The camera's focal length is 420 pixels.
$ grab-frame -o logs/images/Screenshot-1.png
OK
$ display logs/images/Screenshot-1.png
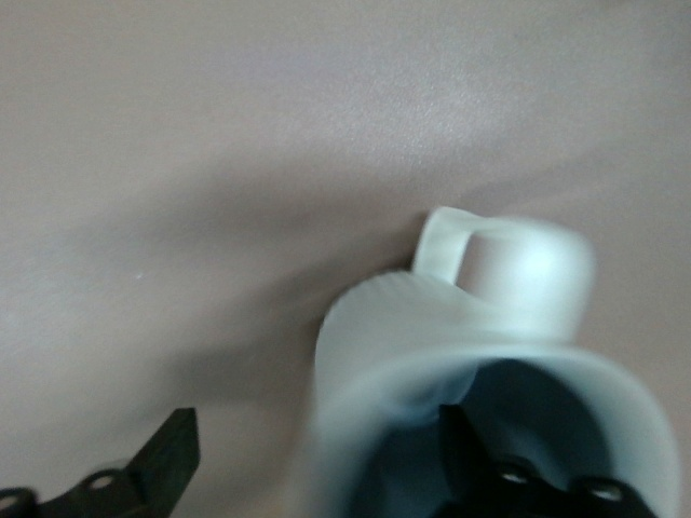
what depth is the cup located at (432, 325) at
About 18.2 cm
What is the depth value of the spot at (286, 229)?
About 19.1 cm
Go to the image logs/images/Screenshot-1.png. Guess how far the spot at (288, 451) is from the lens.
About 21.4 cm
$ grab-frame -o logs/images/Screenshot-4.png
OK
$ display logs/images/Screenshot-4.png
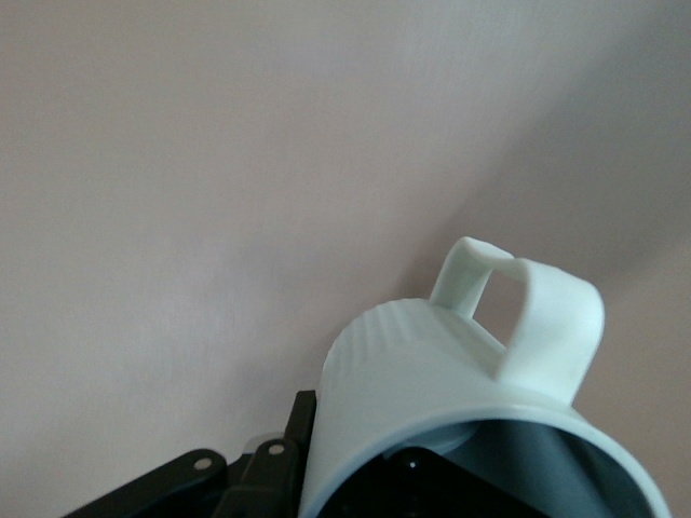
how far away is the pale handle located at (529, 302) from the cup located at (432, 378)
About 3.3 cm
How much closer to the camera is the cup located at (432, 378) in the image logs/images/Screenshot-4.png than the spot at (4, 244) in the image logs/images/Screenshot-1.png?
7.9 cm
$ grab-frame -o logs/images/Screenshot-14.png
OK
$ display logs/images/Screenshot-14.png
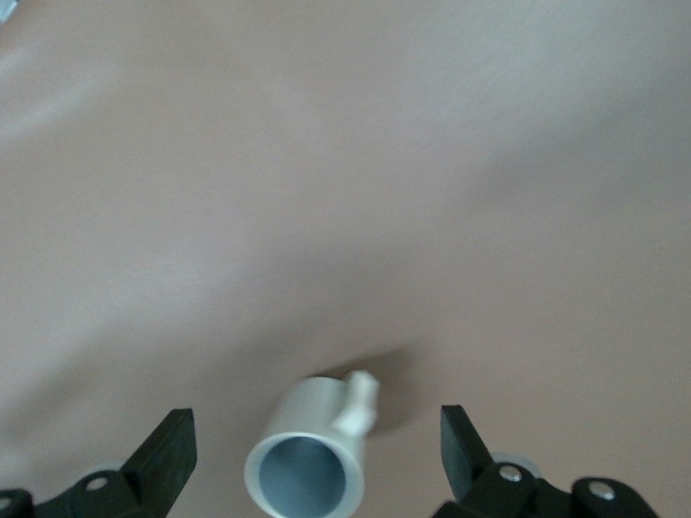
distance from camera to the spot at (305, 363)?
About 40.0 cm
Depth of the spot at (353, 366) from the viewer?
About 39.6 cm
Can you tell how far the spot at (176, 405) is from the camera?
About 43.1 cm
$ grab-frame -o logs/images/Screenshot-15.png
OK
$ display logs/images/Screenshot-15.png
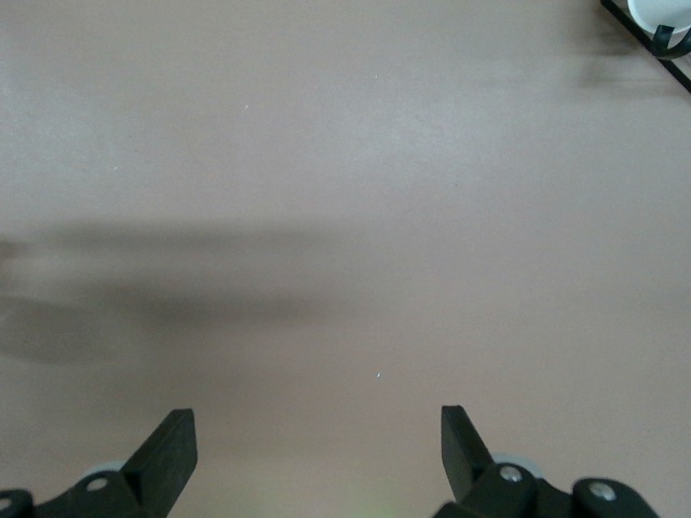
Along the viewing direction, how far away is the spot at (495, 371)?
About 60.1 cm
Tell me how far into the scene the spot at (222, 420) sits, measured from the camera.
About 60.8 cm
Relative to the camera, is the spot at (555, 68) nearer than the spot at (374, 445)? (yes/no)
Yes
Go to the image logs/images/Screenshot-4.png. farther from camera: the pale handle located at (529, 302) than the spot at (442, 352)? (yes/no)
No
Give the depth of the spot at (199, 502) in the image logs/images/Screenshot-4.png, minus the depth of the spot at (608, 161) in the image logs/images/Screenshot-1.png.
-8.0 cm
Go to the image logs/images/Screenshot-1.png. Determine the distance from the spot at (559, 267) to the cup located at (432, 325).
About 6.8 cm
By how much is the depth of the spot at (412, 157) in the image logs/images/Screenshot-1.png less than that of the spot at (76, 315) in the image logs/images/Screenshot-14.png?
24.2 cm
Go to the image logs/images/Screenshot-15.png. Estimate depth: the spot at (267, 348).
About 58.8 cm
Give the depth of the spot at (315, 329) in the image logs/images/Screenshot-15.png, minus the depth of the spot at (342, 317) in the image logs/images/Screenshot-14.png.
19.7 cm
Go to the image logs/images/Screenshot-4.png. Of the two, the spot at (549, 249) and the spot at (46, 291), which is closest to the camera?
The spot at (549, 249)
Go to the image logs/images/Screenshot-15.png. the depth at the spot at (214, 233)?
About 55.7 cm
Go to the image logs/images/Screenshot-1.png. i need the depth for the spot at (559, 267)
About 19.4 cm
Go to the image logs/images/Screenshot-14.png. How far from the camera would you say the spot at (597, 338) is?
About 36.4 cm
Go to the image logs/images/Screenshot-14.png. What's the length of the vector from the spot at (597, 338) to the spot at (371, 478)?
About 25.4 cm
